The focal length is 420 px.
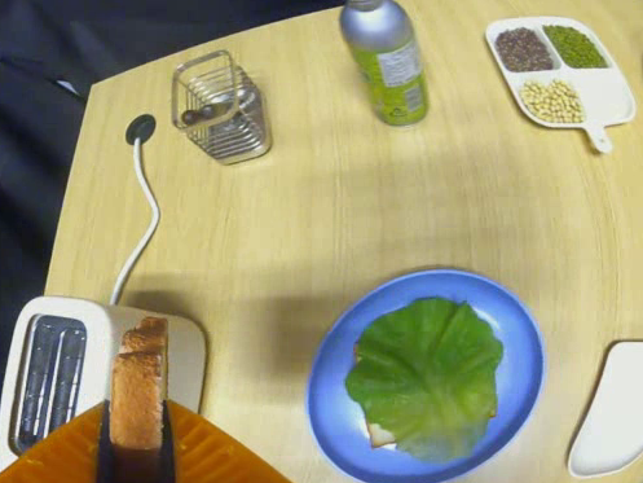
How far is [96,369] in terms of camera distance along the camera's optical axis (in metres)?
0.26

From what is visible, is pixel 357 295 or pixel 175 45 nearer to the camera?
pixel 357 295

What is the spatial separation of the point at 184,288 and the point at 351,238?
188 mm

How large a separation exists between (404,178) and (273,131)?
0.543 feet

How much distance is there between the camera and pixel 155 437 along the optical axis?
106mm

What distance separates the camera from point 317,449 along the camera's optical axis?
0.35 meters

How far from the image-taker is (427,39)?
44.8 centimetres

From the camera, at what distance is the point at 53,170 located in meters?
0.79

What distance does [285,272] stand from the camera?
0.41 m

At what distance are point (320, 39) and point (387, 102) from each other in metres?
0.20

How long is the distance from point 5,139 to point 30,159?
8.0cm

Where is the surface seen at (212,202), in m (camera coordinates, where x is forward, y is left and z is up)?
(0.465, 0.121, 0.050)

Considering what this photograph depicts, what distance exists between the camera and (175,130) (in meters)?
0.52

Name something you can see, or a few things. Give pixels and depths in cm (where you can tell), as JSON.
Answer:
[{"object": "blue plate", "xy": [519, 360]}, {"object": "bottle", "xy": [384, 49], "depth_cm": 29.7}, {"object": "leafy greens", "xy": [425, 374], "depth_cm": 31.9}, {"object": "empty white tray", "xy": [630, 405]}, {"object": "wooden table", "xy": [333, 206], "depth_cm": 42.1}, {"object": "white toaster", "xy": [61, 373], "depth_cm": 28.3}]

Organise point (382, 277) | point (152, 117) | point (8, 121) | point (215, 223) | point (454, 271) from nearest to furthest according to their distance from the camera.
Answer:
point (454, 271)
point (382, 277)
point (215, 223)
point (152, 117)
point (8, 121)

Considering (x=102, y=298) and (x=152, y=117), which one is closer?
(x=102, y=298)

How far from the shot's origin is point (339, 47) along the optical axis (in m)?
0.48

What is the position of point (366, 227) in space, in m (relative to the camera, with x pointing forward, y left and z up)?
(0.404, -0.044, 0.015)
